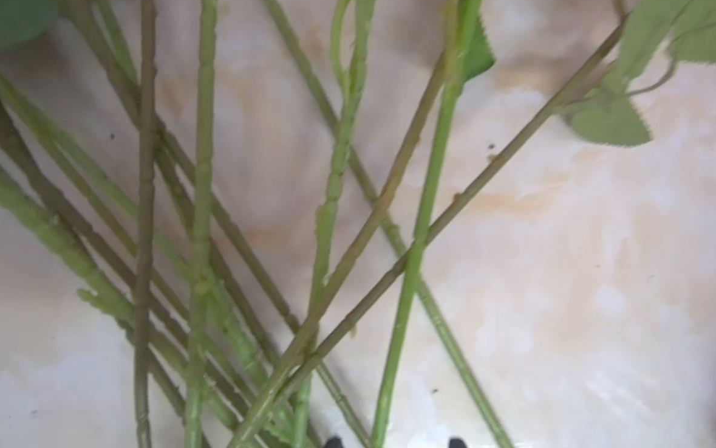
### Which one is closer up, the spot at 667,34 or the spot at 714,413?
spot at 667,34

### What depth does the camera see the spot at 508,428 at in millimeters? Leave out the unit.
172

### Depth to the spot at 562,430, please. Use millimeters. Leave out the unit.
174

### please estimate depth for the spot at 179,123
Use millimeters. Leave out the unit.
160

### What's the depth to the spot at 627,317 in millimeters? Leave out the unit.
176

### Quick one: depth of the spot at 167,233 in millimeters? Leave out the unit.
159

